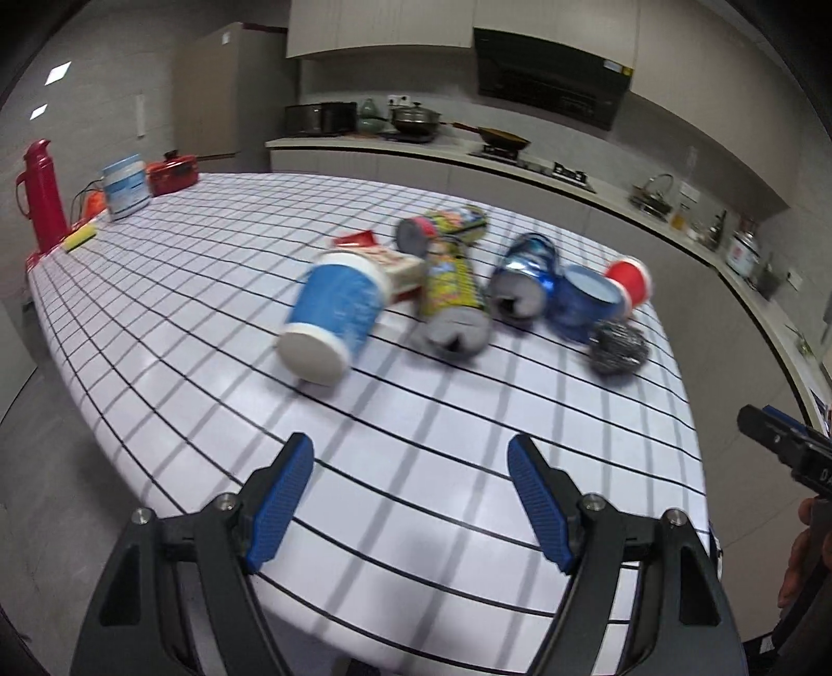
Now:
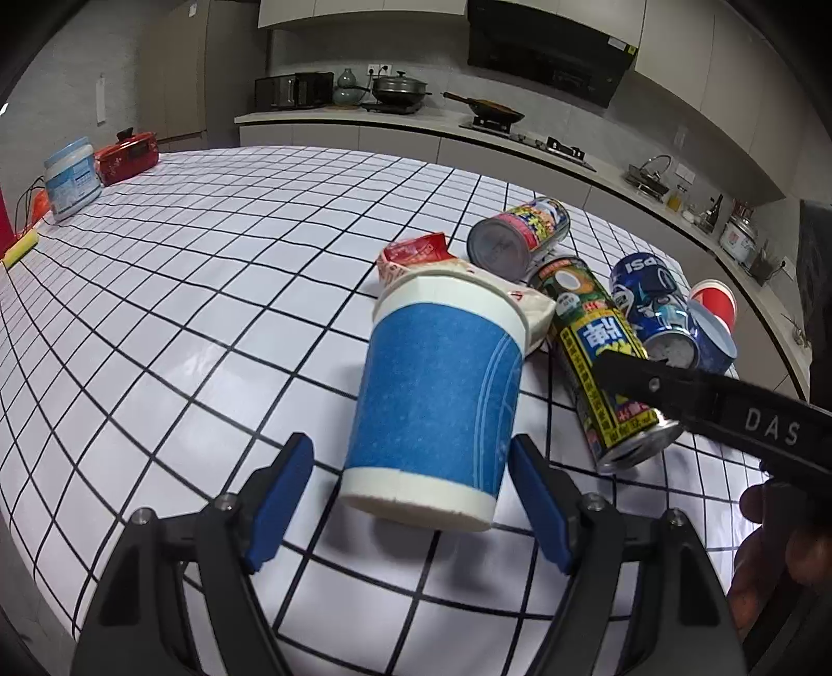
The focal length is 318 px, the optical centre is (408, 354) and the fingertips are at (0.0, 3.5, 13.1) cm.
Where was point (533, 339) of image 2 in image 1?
[401, 281]
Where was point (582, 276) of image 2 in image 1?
[446, 244]
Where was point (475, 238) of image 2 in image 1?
[399, 234]
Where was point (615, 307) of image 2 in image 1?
[462, 259]
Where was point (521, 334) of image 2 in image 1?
[378, 275]
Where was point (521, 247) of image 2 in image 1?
[421, 235]
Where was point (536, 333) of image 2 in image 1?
[401, 277]
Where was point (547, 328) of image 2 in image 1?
[417, 277]
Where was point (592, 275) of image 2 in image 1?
[460, 246]
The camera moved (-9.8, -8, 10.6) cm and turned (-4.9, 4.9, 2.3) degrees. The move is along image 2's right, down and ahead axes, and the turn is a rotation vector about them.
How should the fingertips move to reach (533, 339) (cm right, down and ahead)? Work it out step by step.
Same point in image 1: (401, 281)
Lens distortion: small
Without the rotation = (401, 281) rotated by (4.9, -4.9, -2.3) degrees = (370, 252)
Disparity in x = 370 - 533 = -163 px
Pixels from centre = 370 - 408 = -38 px
Depth = (focal length * move right - pixels from centre * move ahead) / disparity = (318 * (-9.8) - (-38) * 10.6) / (-163) = (-3116.4 - (-402.8)) / (-163) = -2713.6 / (-163) = 16.6 cm
Right of the camera ~ 7.0 cm
Down from the camera ~ -0.8 cm
From the fingertips = (right, down, depth) - fingertips = (7.0, -0.8, 16.6) - (0.0, 3.5, 13.1) = (7.0, -4.3, 3.5) cm
If I closed now, would that point be between the fingertips? no
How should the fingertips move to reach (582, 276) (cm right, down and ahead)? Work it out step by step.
Same point in image 1: (446, 244)
Lens distortion: too large to triangulate
Depth by eye ~ 16.9 cm
Right of the camera ~ 10.6 cm
Down from the camera ~ -4.8 cm
From the fingertips = (right, down, depth) - fingertips = (10.6, -4.8, 16.9) - (0.0, 3.5, 13.1) = (10.6, -8.3, 3.8) cm
If I closed now, would that point be between the fingertips? no
